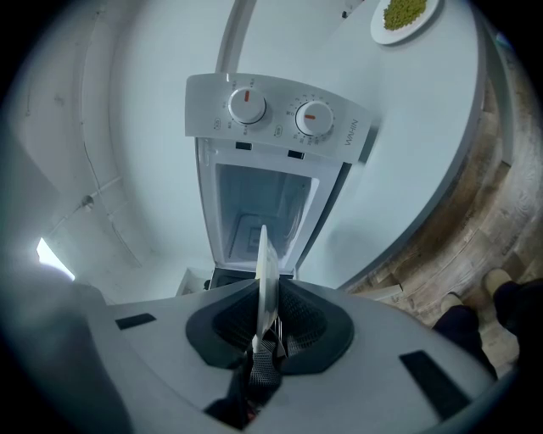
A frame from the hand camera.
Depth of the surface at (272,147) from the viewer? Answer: I'd estimate 17.5cm.
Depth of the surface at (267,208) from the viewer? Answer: I'd estimate 54.8cm.
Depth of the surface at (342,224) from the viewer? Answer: I'd estimate 21.1cm.
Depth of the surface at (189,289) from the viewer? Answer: I'd estimate 232.7cm.
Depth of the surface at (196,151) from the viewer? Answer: I'd estimate 16.9cm.
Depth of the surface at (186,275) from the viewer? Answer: I'd estimate 207.1cm.
